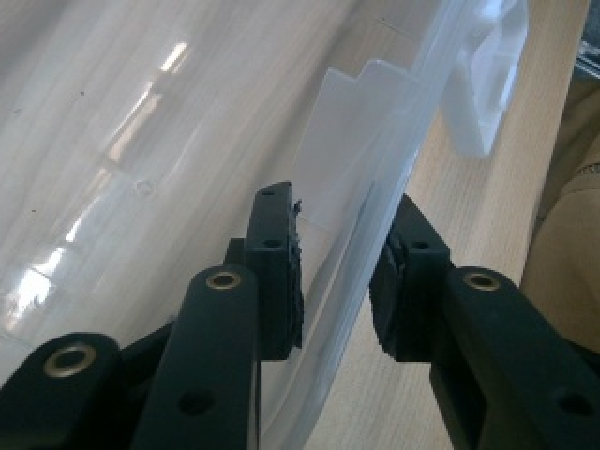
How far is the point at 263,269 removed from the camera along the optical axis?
77 millimetres

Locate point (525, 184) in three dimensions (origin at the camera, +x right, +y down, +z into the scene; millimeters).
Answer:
(115, -21, 206)

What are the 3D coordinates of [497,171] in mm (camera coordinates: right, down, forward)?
(100, -27, 206)

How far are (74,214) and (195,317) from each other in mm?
126

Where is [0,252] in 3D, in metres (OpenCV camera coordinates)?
(-0.115, 0.010, 0.155)

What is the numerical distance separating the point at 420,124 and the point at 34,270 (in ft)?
0.50

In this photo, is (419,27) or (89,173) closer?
(89,173)

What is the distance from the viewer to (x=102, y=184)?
16.8 centimetres

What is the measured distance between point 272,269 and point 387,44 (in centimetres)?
18.1

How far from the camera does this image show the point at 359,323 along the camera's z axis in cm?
17.2

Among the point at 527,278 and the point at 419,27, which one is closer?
the point at 527,278

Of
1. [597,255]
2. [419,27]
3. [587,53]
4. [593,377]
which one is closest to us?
[593,377]

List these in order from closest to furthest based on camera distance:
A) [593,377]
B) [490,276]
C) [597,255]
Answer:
1. [593,377]
2. [490,276]
3. [597,255]

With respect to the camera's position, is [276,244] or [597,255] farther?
[597,255]

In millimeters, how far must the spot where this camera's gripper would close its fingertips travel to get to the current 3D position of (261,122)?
95

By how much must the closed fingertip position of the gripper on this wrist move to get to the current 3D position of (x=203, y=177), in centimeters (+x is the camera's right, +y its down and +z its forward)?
(-4.7, -1.6, 6.9)

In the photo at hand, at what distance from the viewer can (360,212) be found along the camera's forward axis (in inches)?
3.17

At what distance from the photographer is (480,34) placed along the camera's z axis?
9.0 centimetres

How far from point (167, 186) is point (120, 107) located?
4.3 cm

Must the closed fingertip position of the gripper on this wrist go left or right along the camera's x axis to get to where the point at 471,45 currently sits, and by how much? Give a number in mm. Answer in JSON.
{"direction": "right", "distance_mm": 34}

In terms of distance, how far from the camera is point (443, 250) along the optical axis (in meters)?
0.08

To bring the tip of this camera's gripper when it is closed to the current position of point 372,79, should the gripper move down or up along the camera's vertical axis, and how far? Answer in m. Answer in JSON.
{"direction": "up", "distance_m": 0.024}

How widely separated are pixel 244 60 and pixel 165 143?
58mm

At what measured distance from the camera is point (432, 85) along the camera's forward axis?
0.08 metres

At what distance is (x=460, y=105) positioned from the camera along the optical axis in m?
0.11

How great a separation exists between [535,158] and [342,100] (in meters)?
0.17

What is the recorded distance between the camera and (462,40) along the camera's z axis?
9.0cm
